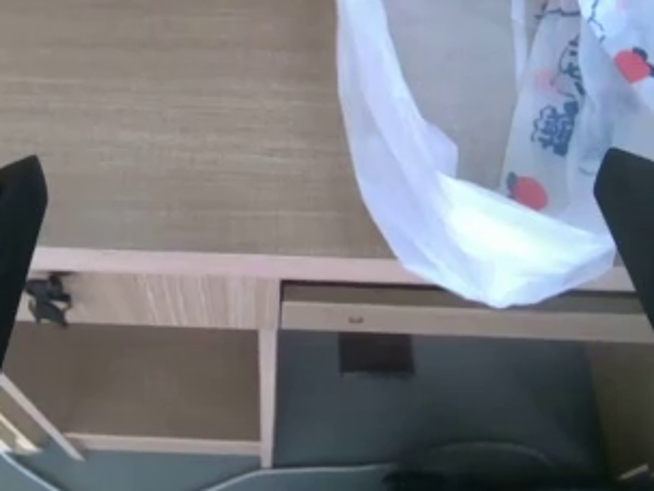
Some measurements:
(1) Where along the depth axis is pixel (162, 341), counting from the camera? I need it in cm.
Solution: It's roughly 101.4 centimeters from the lens.
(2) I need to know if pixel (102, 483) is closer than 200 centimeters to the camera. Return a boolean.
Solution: True
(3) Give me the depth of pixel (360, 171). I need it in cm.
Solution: It's about 40.5 centimeters away.
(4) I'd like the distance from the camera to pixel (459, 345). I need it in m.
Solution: I'd estimate 1.182 meters.
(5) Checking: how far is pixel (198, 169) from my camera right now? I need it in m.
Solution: I'd estimate 0.440 meters.
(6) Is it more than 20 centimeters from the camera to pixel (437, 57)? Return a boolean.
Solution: True
